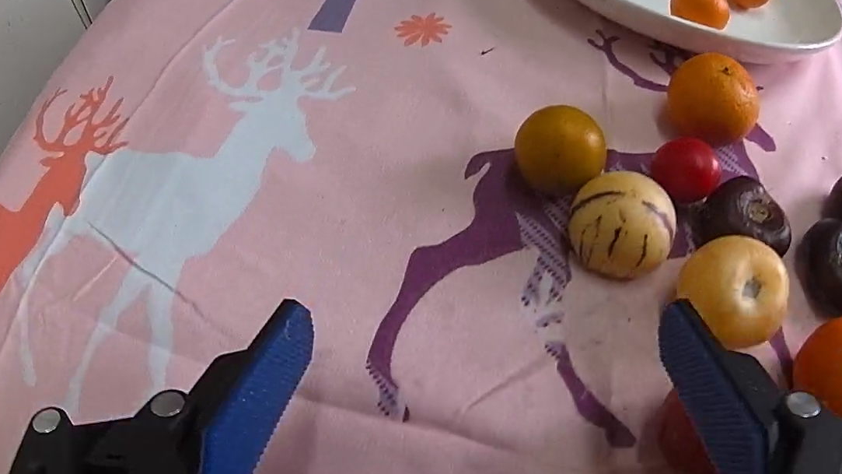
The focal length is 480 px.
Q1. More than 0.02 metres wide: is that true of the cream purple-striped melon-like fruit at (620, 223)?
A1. Yes

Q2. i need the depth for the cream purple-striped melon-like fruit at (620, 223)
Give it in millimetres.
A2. The estimated depth of the cream purple-striped melon-like fruit at (620, 223) from the camera is 161 millimetres.

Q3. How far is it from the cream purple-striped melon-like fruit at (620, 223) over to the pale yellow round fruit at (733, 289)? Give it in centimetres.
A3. The direct distance between the cream purple-striped melon-like fruit at (620, 223) and the pale yellow round fruit at (733, 289) works out to 4.6 centimetres.

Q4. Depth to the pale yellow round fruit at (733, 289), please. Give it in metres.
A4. Seen from the camera, the pale yellow round fruit at (733, 289) lies at a depth of 0.142 metres.

